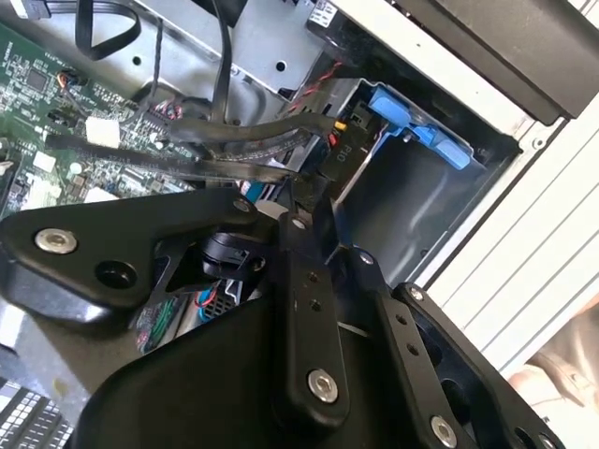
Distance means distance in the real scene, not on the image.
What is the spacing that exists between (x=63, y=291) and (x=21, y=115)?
27.0 cm

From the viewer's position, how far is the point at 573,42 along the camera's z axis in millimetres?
129

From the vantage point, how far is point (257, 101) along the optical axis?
0.920 ft

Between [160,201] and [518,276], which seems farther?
[518,276]

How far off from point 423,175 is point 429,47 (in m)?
0.094

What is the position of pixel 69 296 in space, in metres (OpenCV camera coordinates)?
(-0.038, 0.012, 0.061)

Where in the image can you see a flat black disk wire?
[186,166]

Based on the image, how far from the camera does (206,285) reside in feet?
0.341

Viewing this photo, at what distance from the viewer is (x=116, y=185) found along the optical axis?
284mm

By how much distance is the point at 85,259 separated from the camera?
0.066 metres

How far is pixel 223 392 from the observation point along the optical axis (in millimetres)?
63

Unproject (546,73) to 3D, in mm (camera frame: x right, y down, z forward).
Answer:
(88, -54, 130)

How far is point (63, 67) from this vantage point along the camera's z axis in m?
0.252

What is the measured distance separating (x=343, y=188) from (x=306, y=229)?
4.7cm

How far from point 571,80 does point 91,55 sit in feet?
0.746

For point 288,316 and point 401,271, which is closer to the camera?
point 288,316

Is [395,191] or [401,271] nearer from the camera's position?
[401,271]

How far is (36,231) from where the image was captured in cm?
6.7
